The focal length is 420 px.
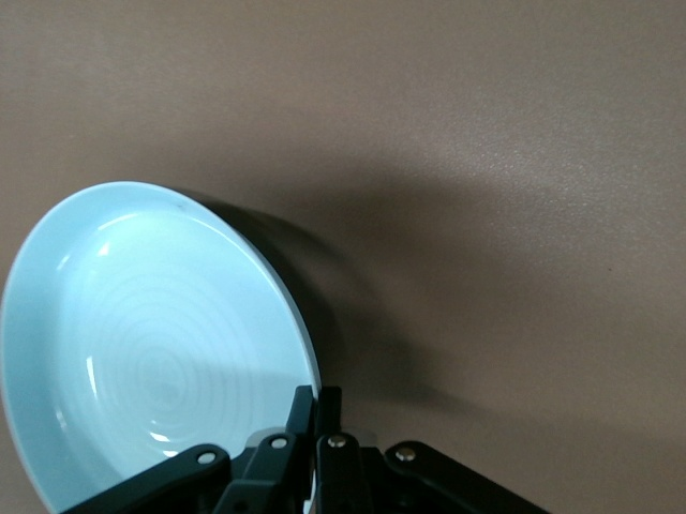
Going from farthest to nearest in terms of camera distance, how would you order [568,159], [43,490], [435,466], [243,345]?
[43,490] → [243,345] → [568,159] → [435,466]

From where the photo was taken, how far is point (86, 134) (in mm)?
207

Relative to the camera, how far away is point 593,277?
16.2cm

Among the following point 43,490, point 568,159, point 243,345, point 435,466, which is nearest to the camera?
point 435,466

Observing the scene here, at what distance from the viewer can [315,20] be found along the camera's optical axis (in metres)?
0.173

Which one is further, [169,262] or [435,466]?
[169,262]

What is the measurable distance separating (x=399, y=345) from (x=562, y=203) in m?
0.089

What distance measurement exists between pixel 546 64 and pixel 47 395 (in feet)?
0.943

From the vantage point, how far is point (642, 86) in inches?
5.88

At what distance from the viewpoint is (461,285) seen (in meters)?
0.175

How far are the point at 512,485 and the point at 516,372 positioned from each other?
0.174ft

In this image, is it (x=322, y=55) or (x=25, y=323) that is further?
(x=25, y=323)

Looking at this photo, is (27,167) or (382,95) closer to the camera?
(382,95)

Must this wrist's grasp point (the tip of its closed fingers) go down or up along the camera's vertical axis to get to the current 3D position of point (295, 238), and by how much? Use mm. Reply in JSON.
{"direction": "up", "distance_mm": 69}

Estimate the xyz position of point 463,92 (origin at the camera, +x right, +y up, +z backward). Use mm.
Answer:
(47, 66, -164)

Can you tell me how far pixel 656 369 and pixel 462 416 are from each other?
0.078 metres

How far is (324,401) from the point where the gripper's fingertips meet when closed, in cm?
2.0

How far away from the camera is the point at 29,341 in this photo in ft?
0.713

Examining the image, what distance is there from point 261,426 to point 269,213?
97 mm

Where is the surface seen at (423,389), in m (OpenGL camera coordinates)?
(0.035, -0.058, -0.185)

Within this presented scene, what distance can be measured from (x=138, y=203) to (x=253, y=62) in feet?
0.268

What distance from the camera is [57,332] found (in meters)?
0.220

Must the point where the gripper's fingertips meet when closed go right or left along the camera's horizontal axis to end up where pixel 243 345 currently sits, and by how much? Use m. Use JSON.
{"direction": "left", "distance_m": 0.035}

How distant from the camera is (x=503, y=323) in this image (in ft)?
0.568

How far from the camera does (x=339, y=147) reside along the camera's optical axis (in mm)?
178

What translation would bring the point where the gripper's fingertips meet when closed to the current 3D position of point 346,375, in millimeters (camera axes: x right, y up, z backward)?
(11, 5, -29)

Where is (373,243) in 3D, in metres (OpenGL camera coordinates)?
(0.012, 0.007, -0.181)
